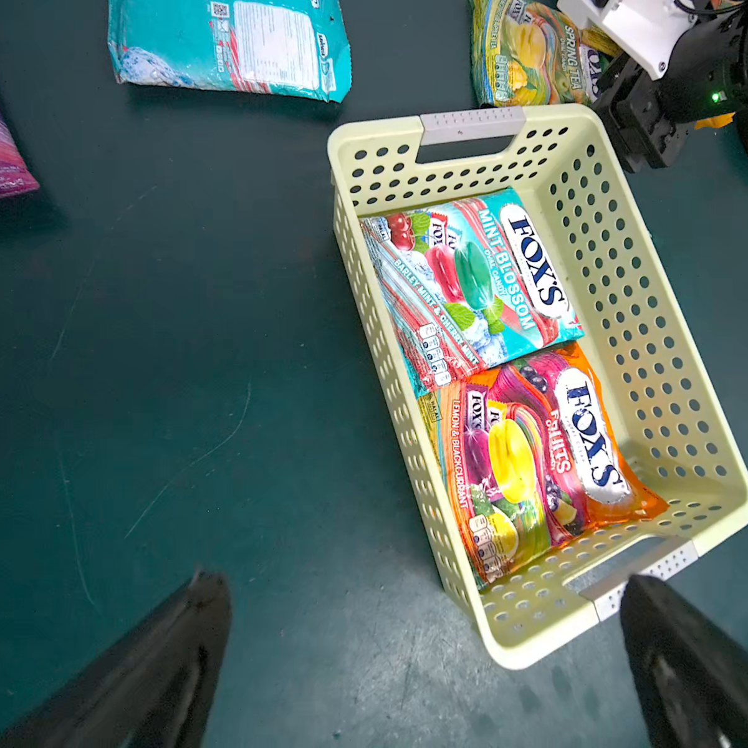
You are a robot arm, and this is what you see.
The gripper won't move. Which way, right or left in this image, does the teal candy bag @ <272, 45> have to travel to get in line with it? right
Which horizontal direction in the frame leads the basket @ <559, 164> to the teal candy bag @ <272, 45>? left
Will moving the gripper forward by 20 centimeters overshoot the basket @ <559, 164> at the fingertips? nope
